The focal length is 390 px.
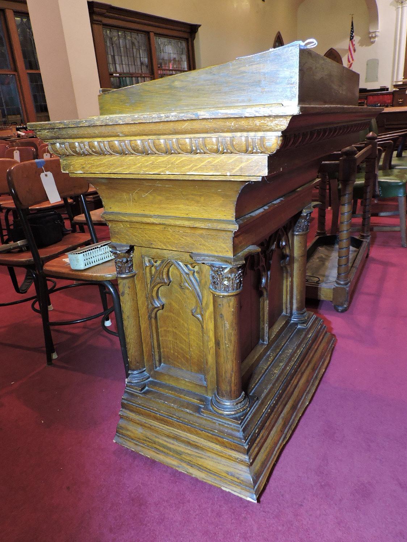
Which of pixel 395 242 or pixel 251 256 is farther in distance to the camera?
pixel 395 242

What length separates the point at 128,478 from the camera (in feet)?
3.95

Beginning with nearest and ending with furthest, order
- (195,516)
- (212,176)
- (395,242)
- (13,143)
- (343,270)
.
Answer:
1. (212,176)
2. (195,516)
3. (343,270)
4. (395,242)
5. (13,143)

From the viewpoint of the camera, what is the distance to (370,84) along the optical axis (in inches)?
415

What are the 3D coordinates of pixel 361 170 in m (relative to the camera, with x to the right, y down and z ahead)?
(1.38, -0.87, 3.39)

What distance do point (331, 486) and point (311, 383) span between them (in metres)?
0.43

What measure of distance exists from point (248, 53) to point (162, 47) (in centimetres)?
309

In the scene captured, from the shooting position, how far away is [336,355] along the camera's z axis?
1.78 metres

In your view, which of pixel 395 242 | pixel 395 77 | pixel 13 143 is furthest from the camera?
pixel 395 77

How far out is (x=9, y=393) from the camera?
5.40 ft

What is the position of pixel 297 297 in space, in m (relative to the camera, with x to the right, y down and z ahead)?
(0.40, 0.11, 1.66)

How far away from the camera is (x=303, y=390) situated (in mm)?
1449

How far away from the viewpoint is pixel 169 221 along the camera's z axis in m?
1.03

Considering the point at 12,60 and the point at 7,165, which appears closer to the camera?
the point at 7,165

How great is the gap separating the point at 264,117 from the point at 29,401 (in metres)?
1.46

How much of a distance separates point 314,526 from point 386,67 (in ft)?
38.4

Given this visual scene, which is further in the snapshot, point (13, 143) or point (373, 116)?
point (13, 143)

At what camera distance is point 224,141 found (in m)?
0.80

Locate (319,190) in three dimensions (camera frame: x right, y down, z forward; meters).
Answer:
(0.86, -0.60, 2.89)

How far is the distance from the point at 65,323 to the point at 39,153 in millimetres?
3575

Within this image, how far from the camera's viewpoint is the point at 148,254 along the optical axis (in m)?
1.16

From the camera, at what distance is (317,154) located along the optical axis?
4.26 ft

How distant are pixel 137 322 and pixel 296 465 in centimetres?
67
